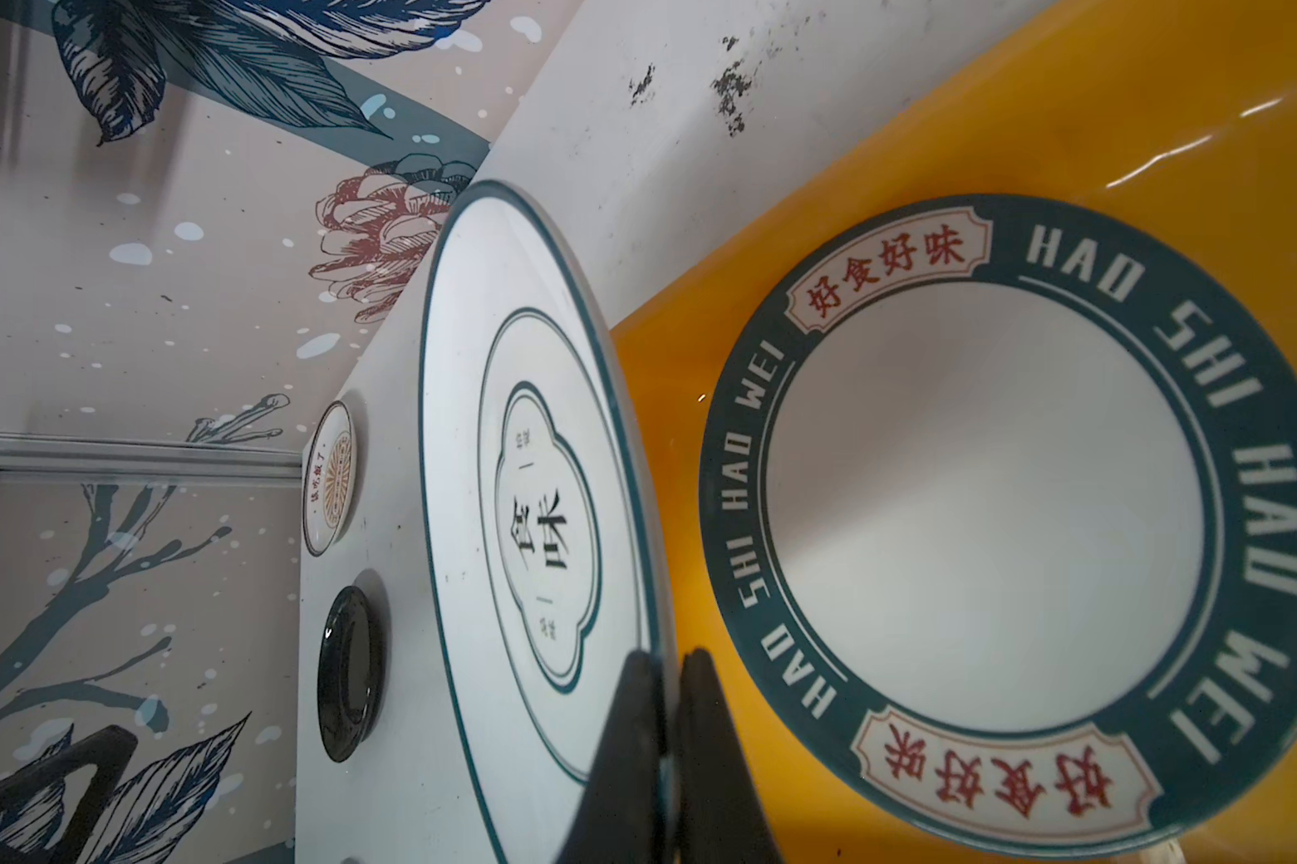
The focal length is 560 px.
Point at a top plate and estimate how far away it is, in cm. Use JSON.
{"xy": [1023, 505], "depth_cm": 16.6}
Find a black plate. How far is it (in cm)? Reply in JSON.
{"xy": [352, 633], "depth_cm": 58.5}
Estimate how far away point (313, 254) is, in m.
0.624
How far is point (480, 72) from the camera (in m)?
0.524
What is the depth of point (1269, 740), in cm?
11.9
